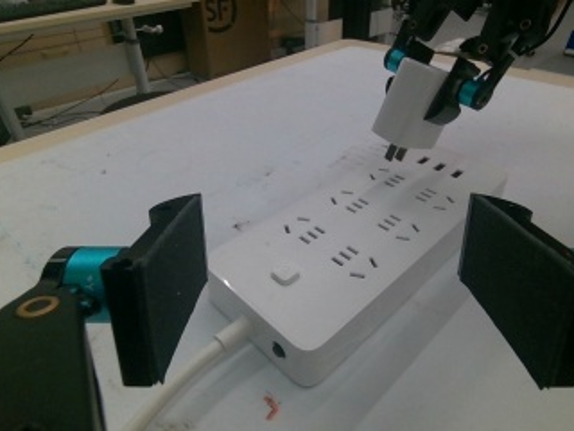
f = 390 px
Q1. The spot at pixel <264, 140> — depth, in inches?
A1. 15.8 inches

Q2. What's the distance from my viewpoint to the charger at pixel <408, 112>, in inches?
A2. 9.3 inches

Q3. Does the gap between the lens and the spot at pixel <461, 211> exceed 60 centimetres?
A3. no

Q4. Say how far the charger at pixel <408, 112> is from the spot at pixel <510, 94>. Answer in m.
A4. 0.351 metres

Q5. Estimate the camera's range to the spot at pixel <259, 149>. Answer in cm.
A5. 38.6 centimetres

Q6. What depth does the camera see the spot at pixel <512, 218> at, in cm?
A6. 8.6 centimetres

